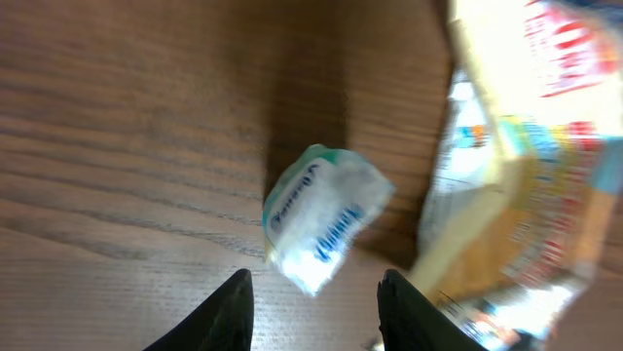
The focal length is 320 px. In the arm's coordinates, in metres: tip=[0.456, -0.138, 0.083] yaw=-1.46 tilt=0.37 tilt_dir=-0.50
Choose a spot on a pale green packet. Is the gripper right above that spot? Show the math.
Pale green packet: pixel (329, 195)
Where the gripper would land: (296, 253)
Offset right in the picture: about 0.012 m
Offset up in the picture: about 0.022 m
Picture right, in the arm's axes = (cos(yaw), sin(yaw)) = (cos(-1.46), sin(-1.46)) = (0.111, -0.994)
Picture up, in the arm's axes = (-sin(yaw), cos(yaw)) = (0.994, 0.111)
Move = offset right * picture right + offset up * picture up = 0.012 * (0.111, -0.994) + 0.022 * (0.994, 0.111) = (0.023, -0.009) m
New position = tip + move = (0.456, -0.138) + (0.023, -0.009) = (0.479, -0.147) m
Distance to move = sqrt(0.023^2 + (-0.009)^2) = 0.025 m
Lined up (within 0.02 m)? 0.025 >= 0.02, so no
